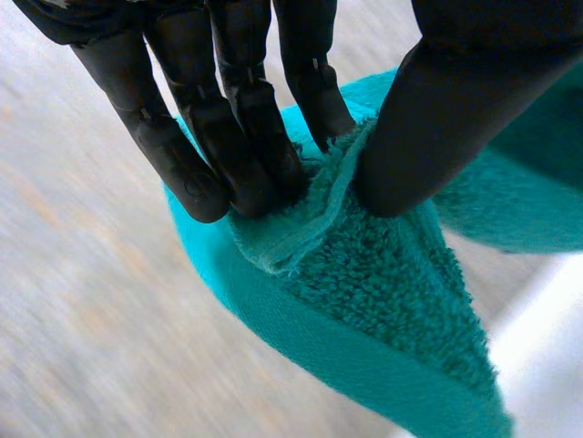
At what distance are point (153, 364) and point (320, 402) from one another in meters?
0.255

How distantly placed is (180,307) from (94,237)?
0.530 feet

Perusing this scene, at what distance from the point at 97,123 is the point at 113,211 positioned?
0.136m

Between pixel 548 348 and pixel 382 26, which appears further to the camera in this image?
pixel 382 26

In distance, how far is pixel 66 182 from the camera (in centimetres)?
52.2

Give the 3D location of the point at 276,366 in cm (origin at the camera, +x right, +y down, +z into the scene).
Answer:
(-2.4, 21.9, 54.1)

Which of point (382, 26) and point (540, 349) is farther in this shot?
point (382, 26)

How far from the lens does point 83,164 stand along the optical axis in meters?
0.526

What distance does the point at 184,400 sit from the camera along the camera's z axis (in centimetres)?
52.8

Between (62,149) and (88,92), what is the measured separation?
95 millimetres

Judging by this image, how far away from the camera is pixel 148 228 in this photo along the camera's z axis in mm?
529

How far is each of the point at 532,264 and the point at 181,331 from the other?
0.530 metres

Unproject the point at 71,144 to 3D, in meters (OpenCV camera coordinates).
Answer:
(-0.328, -0.115, 0.527)

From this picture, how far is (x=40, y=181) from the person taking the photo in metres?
0.518

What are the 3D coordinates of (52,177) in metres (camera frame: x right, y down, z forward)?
(-0.352, -0.065, 0.520)

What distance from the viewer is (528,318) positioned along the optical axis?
48.9cm

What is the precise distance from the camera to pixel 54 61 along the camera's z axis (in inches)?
21.13

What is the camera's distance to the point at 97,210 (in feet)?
1.713

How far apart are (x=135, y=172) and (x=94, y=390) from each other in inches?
12.70

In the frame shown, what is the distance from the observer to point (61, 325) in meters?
0.512
